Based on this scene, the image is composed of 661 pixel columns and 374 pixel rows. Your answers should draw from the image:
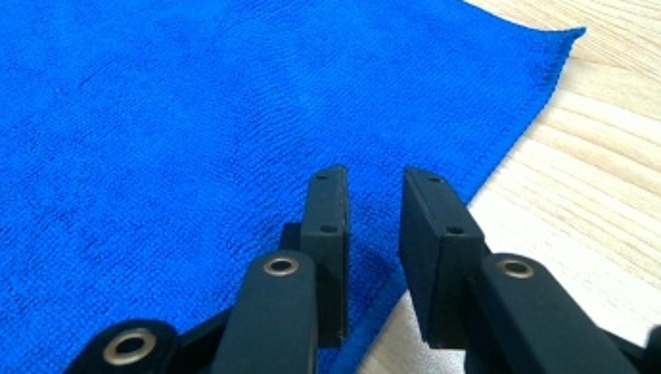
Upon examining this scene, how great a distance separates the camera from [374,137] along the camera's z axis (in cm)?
14.9

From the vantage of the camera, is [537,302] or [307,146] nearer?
[537,302]

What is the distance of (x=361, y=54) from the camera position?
170 millimetres

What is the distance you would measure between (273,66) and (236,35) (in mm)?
25

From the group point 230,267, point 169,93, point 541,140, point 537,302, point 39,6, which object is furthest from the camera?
point 39,6

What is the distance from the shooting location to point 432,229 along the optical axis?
0.08m

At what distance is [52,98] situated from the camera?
0.547 feet

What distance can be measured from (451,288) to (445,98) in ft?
0.32

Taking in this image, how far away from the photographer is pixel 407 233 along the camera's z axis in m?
0.10

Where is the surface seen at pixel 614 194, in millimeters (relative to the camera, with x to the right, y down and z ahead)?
(91, 2, 131)

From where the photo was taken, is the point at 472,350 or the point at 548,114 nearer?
the point at 472,350

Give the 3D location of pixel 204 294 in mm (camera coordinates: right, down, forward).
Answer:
(-31, 27, 104)

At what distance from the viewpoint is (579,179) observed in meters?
0.14

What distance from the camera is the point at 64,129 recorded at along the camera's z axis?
0.16m

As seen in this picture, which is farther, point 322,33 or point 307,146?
point 322,33

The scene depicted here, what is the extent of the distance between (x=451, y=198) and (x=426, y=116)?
0.240 ft

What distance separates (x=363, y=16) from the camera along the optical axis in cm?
18.0

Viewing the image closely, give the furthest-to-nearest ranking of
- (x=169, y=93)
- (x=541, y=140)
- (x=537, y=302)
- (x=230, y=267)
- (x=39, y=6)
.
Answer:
(x=39, y=6), (x=169, y=93), (x=541, y=140), (x=230, y=267), (x=537, y=302)

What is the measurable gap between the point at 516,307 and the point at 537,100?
114 millimetres

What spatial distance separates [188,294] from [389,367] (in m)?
0.06

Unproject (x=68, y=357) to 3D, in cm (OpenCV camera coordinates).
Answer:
(-6.3, 4.1, 10.0)

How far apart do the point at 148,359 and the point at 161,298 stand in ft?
0.17

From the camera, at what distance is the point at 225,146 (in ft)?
0.49
